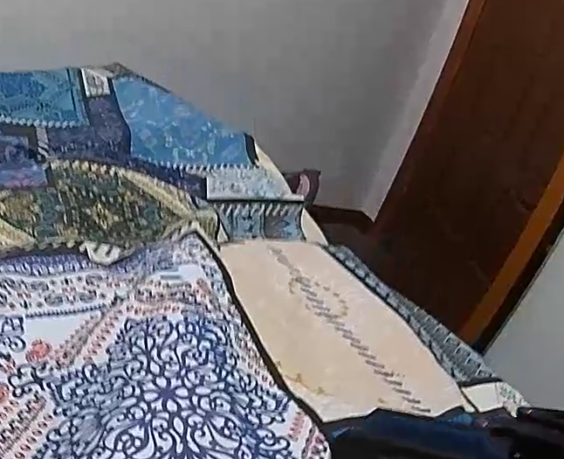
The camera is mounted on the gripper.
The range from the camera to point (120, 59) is 59 in.
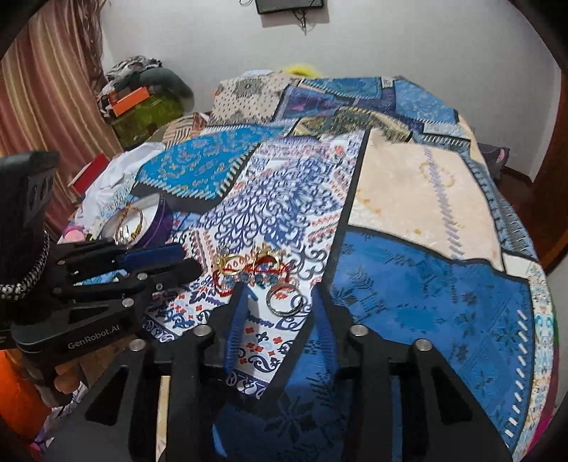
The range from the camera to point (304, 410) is 3 in.
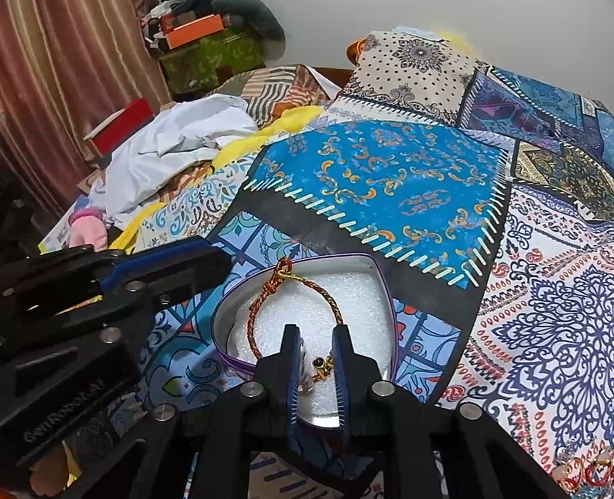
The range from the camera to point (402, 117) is 17 in.
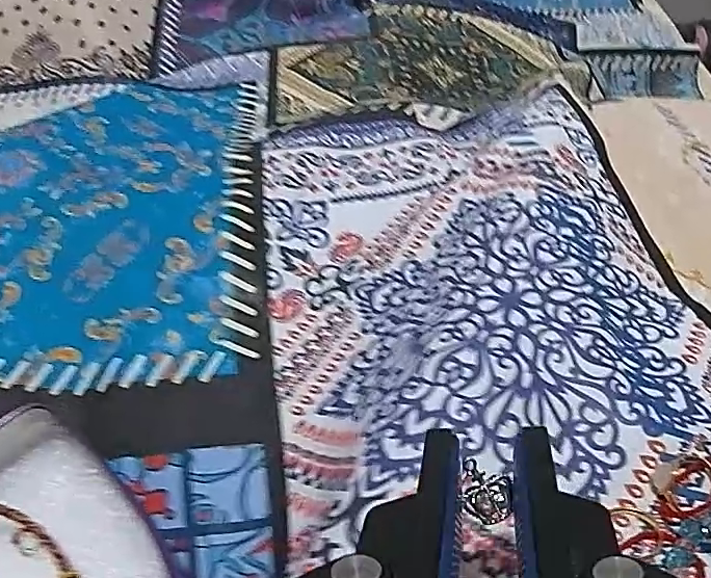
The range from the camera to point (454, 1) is 23 in.
